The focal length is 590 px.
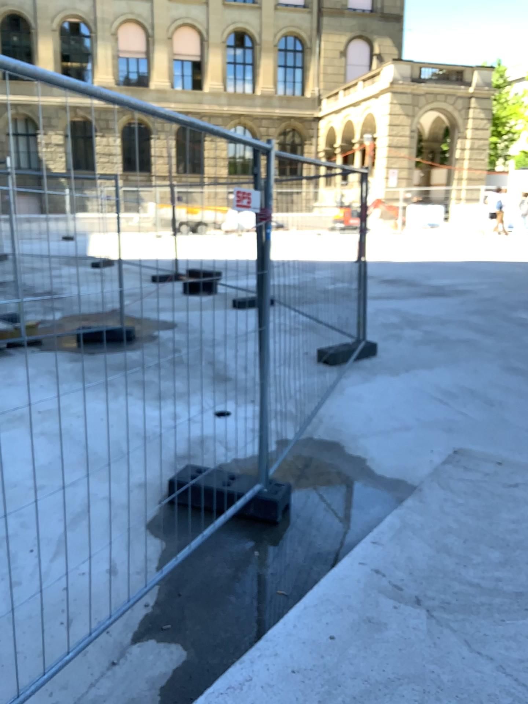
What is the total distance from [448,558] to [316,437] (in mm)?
1780

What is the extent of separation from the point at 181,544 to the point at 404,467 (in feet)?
5.16

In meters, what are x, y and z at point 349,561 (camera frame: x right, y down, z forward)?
(0.38, 0.94, 2.64)

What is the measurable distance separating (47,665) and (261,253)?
2005 millimetres

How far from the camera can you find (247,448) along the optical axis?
4078 millimetres

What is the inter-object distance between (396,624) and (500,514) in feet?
3.90

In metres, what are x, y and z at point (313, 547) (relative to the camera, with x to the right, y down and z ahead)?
(0.24, 1.00, 2.99)

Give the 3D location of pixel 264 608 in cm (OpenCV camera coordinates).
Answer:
(0, 111, 254)

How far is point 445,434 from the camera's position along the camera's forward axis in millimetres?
4336

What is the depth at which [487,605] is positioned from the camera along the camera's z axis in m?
2.37

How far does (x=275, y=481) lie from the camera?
3.56m

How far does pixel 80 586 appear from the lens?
2.60m

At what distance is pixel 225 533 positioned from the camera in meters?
3.08

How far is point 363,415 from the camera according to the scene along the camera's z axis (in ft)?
15.6

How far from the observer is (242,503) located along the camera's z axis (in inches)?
127

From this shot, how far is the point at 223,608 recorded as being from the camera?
99.4 inches
